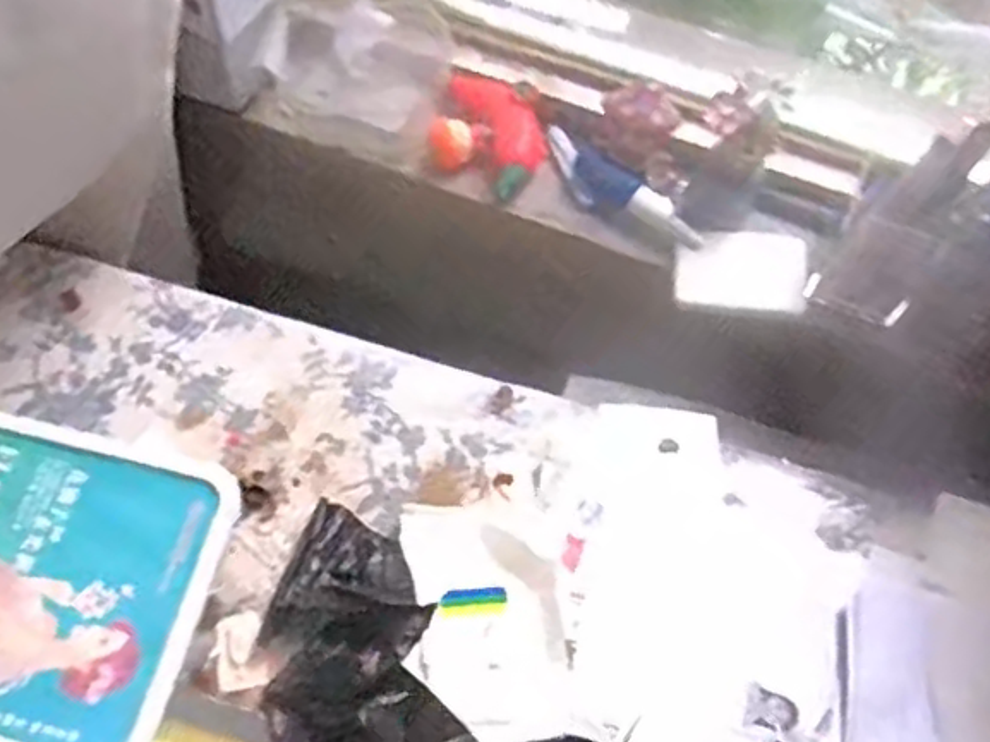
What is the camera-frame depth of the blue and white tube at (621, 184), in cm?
71.9
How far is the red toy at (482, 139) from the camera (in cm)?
73.6
